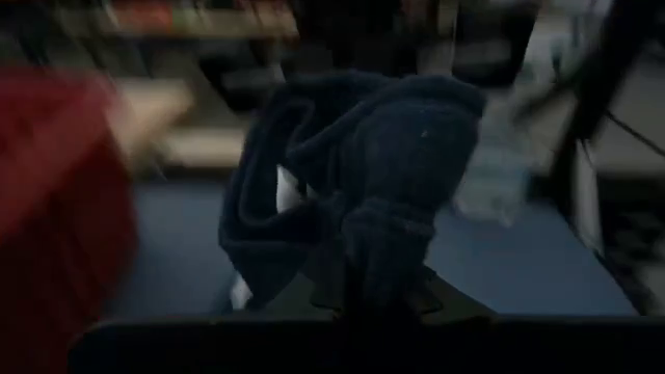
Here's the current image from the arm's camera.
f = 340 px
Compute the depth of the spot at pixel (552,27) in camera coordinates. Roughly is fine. 41 cm
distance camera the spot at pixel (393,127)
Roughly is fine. 8 cm
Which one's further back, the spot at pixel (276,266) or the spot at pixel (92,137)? the spot at pixel (92,137)
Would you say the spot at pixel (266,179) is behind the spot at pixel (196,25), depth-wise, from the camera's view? no
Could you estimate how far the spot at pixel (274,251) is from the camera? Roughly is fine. 13 cm
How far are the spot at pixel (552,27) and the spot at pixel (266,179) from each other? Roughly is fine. 45 cm
